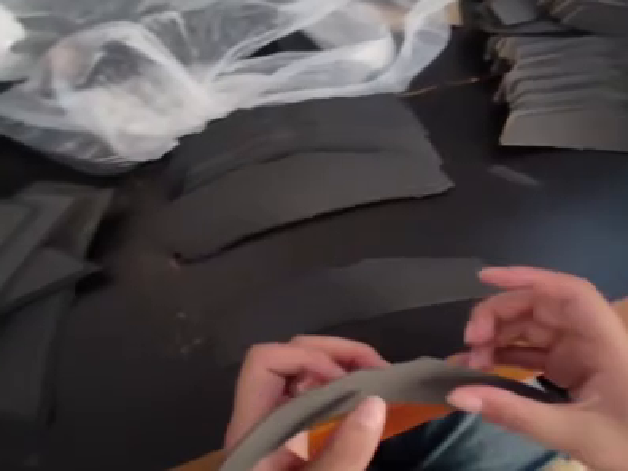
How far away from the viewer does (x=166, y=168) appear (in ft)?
1.299

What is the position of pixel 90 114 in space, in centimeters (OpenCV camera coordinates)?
(-14.5, -10.5, 32.6)

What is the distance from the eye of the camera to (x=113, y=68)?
31.2cm

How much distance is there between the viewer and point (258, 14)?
34.5 centimetres

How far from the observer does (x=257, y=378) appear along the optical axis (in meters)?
0.220

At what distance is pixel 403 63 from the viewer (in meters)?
0.403

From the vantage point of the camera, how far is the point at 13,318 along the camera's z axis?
0.331 metres

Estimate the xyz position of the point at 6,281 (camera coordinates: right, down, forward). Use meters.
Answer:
(-0.193, 0.037, 0.330)

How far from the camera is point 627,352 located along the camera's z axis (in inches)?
8.39

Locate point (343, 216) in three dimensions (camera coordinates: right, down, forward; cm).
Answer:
(2.2, -2.0, 37.5)

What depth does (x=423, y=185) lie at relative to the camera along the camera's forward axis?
38.3cm

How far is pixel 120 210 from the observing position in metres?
0.390
